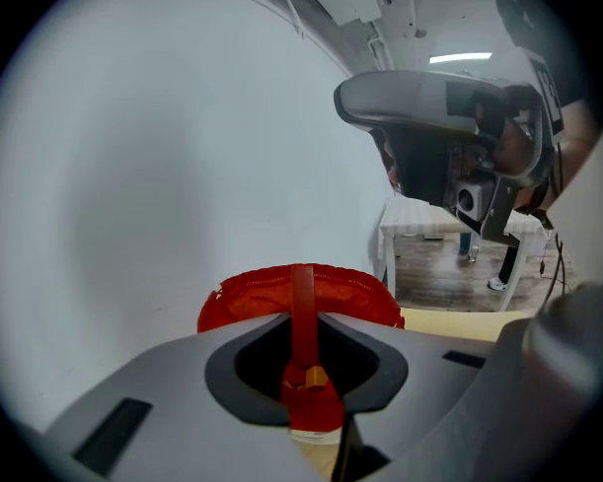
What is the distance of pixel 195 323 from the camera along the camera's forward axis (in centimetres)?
21.5

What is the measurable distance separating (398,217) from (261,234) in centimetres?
97.9

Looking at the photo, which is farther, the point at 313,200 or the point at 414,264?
the point at 414,264

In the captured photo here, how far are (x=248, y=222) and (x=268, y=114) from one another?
1.034 feet

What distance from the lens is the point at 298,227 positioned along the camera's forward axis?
43.5cm

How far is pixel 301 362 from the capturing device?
0.090 m

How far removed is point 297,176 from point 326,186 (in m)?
0.172

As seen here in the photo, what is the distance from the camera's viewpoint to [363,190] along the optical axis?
36.52 inches

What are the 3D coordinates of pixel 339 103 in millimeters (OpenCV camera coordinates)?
(21, -75, 62)

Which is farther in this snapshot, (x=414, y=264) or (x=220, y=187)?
(x=414, y=264)

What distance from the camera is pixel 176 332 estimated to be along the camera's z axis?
185 millimetres

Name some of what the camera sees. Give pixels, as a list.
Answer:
- red block (313, 409)

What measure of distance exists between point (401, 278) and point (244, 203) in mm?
1698

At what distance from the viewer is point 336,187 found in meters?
0.630

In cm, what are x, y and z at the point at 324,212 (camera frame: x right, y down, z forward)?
(8.5, -10.7, 54.7)

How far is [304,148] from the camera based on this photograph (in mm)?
458

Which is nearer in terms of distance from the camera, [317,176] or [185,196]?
[185,196]

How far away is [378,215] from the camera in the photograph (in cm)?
123.1
